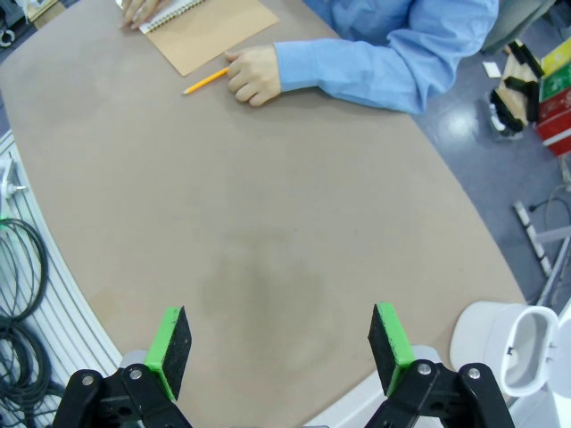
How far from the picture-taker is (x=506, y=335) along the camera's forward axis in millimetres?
345

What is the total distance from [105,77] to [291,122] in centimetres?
33.8

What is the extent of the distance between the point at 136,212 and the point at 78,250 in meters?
0.115

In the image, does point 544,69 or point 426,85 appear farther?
point 544,69

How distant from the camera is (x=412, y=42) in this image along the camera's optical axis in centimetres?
43.4

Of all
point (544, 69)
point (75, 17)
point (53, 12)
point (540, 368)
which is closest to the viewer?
point (540, 368)

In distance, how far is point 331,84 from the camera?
448mm

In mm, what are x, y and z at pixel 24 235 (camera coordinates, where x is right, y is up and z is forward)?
(-566, -28, 542)

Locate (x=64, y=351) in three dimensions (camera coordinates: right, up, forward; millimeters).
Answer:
(-456, -267, 523)

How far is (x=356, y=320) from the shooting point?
453mm

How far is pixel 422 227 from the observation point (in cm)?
48.2

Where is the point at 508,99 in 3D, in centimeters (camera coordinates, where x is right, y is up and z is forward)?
(130.9, 72.2, 147.8)

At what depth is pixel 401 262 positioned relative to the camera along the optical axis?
47.1 cm

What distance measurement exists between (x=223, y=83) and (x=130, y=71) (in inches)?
6.69

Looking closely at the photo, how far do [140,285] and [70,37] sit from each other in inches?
20.33

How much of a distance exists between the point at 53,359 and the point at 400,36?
902mm

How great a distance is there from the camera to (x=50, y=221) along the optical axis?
0.426m

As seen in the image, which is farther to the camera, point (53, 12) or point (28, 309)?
point (53, 12)

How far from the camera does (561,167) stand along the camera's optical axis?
5.272ft

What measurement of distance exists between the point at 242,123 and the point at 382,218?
0.841 feet

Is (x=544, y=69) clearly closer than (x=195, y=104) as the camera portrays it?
No

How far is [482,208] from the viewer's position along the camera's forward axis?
1469mm

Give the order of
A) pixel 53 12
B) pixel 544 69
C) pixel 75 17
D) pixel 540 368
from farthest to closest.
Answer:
pixel 544 69
pixel 53 12
pixel 75 17
pixel 540 368
